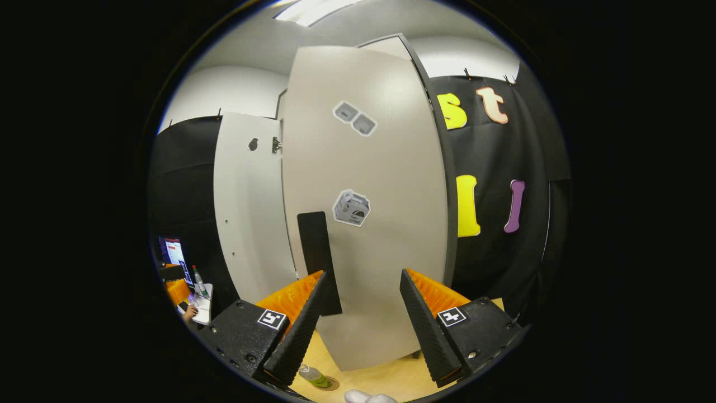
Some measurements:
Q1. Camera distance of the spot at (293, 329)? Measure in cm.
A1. 6 cm

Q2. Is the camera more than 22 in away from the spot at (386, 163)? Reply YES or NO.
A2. NO

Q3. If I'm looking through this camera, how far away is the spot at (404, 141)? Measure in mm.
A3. 271 mm

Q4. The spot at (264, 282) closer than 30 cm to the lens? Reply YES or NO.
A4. NO

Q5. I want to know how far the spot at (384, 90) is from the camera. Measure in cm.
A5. 25 cm

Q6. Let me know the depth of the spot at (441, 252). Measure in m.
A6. 0.29 m

